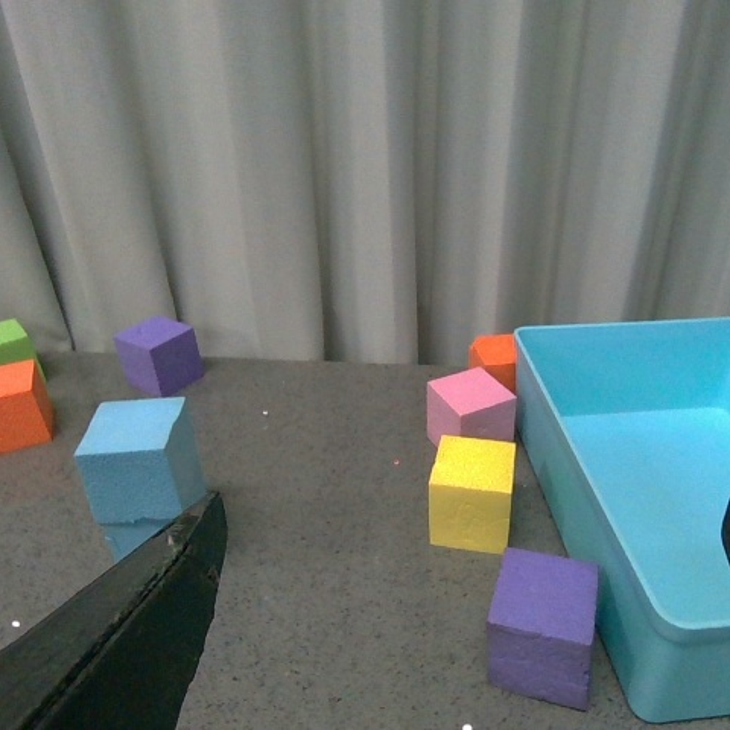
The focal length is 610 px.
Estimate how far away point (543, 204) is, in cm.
66.6
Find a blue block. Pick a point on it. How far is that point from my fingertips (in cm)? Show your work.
Where the fingertips would meet: at (460, 508), depth ≈ 10.0 cm
Blue block: at (136, 457), depth ≈ 38.3 cm
Ahead = object depth − fingertip depth = 38.3 − 10.0 = 28.3 cm
Right of the fingertips ≈ -18.4 cm
Down from the fingertips ≈ 3.1 cm
Total distance = √(ahead² + right² + down²) = √(28.3² + (-18.4)² + 3.1²) = 33.9 cm
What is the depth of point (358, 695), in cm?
36.1
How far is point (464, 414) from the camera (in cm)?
50.9
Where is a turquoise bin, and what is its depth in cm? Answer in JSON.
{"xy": [650, 418], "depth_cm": 60.3}
